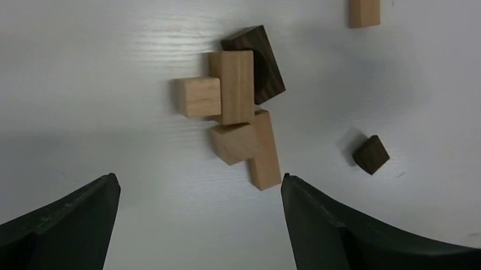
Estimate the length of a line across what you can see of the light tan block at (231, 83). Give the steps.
True size ≈ 5.8 cm
Endpoints: (231, 52), (232, 124)
Size in pixels = sqrt((232 - 231)^2 + (124 - 52)^2) = 72 px
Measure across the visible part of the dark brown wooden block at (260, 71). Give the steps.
True size ≈ 6.2 cm
Endpoints: (240, 31), (273, 97)
Size in pixels = sqrt((273 - 240)^2 + (97 - 31)^2) = 74 px
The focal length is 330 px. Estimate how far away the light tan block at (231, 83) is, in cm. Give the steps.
Depth = focal length * true size / size in pixels = 330 * 5.8 / 72 = 26.6 cm
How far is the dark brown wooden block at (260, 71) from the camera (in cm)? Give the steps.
Depth = focal length * true size / size in pixels = 330 * 6.2 / 74 = 27.6 cm
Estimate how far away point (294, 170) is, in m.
0.34
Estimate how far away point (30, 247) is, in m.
0.08
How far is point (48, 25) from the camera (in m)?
0.24
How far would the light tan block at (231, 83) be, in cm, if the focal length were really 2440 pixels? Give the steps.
Depth = focal length * true size / size in pixels = 2440 * 5.8 / 72 = 196.6 cm
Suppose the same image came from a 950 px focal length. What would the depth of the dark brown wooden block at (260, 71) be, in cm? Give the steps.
Depth = focal length * true size / size in pixels = 950 * 6.2 / 74 = 79.6 cm
